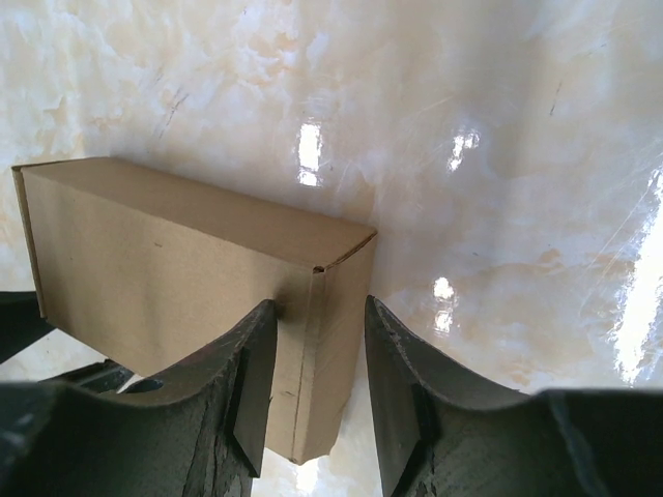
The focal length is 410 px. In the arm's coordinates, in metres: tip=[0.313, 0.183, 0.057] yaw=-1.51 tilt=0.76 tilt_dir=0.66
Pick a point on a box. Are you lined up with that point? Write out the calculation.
Box: at (150, 259)
Spot straight below the gripper: (321, 306)
Offset right in the picture ≈ -0.080 m
Offset up in the picture ≈ 0.009 m
Picture right, in the arm's axes = (cos(yaw), sin(yaw)) = (cos(-1.51), sin(-1.51)) = (0.061, -0.998)
Picture up, in the arm's axes = (-sin(yaw), cos(yaw)) = (0.998, 0.061)
Move = offset right * picture right + offset up * picture up = -0.080 * (0.061, -0.998) + 0.009 * (0.998, 0.061) = (0.004, 0.080) m
New position = tip + move = (0.313, 0.183) + (0.004, 0.080) = (0.317, 0.263) m
Distance to move = sqrt(0.004^2 + 0.080^2) = 0.080 m
Lined up (within 0.02 m)? 0.080 >= 0.02, so no
